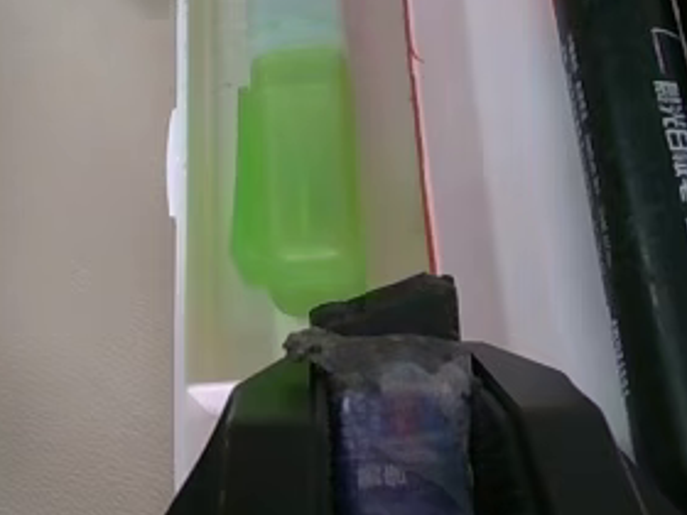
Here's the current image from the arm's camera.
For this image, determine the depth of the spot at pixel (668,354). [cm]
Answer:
13.4 cm.
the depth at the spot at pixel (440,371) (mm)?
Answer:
88 mm.
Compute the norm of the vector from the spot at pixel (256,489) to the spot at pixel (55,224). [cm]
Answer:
11.5 cm.
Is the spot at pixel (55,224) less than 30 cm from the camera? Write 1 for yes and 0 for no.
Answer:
1
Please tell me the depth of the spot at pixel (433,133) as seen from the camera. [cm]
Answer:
16.7 cm.
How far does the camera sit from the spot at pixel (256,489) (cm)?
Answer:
7.0 cm.
